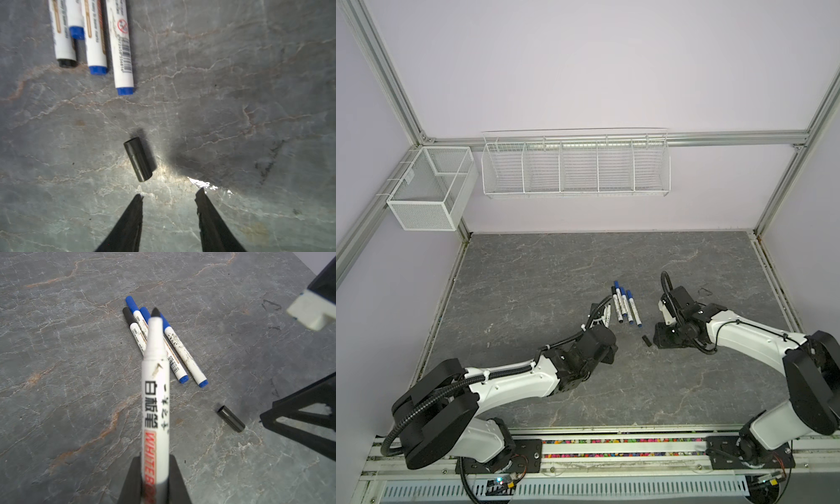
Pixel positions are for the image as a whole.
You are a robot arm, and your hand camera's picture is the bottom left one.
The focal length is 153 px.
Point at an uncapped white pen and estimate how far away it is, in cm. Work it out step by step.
Pixel: (155, 398)
Edge pixels: (141, 412), (169, 412)
Span in pixels = 169 − 141 = 28 px
Actual span ≈ 1.2 cm
Distance from the camera = focal length × actual span / span in pixels = 153 × 1.2 / 28 = 6.6 cm
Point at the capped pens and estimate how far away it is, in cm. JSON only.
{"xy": [185, 356], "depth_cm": 22.6}
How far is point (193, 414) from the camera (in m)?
0.203
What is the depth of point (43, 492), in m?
0.149
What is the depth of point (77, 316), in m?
0.243
